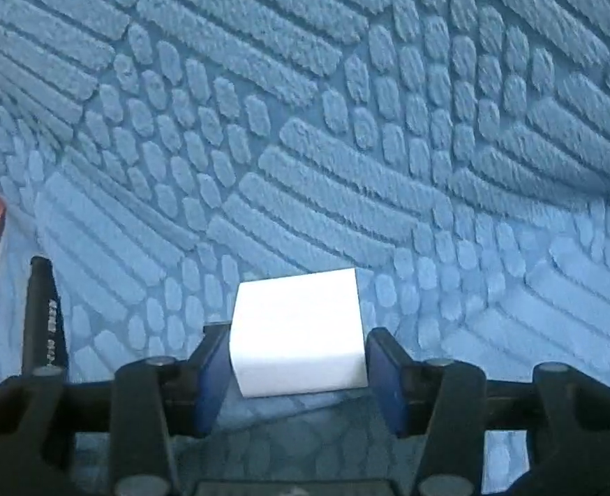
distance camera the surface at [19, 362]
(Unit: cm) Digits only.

22.4

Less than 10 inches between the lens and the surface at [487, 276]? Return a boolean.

True

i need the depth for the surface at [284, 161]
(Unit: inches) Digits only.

7.0

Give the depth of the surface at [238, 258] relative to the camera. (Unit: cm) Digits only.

20.9

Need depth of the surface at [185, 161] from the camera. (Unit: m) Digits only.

0.185

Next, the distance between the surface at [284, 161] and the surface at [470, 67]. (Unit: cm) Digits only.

7.0

